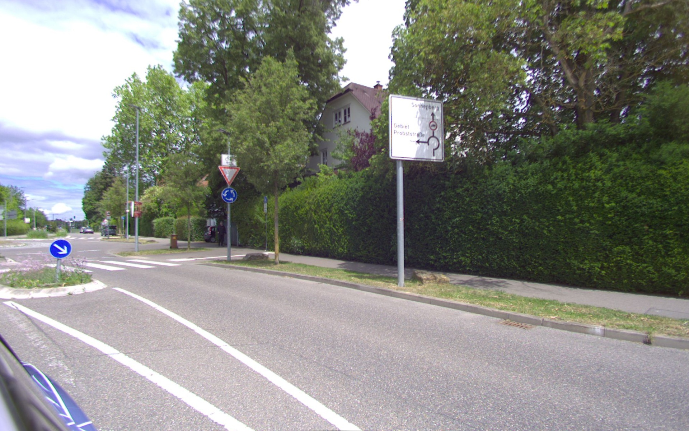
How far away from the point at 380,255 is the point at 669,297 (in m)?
8.24

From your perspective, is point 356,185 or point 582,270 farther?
point 356,185

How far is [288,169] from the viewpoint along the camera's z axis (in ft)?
43.3

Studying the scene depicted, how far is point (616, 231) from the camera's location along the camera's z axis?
8.17 metres

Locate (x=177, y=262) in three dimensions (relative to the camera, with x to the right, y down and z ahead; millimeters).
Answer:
(-6946, 1997, 15408)

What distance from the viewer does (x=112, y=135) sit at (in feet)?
159

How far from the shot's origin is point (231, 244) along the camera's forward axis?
26.5 m

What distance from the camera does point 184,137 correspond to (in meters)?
48.4

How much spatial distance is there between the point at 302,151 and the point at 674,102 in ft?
31.8

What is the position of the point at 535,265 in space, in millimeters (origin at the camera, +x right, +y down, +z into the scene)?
(5195, 1326, 9481)

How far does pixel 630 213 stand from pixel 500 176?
3226 mm

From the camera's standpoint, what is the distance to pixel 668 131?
8.04m

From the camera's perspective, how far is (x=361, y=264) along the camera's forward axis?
14.3 metres

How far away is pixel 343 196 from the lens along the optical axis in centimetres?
1559

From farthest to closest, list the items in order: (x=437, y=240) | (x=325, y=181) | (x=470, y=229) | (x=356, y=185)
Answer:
(x=325, y=181) → (x=356, y=185) → (x=437, y=240) → (x=470, y=229)

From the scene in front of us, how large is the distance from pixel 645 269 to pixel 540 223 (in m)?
2.31

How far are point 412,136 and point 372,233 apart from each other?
20.2ft

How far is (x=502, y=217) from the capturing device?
10191 millimetres

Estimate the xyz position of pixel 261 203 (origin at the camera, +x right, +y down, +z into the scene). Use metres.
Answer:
(-4.77, -0.68, 22.12)

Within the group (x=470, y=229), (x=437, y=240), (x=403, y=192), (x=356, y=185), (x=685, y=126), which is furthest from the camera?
(x=356, y=185)

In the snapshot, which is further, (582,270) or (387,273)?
(387,273)

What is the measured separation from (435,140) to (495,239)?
3485 millimetres

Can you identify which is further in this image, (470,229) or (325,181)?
(325,181)
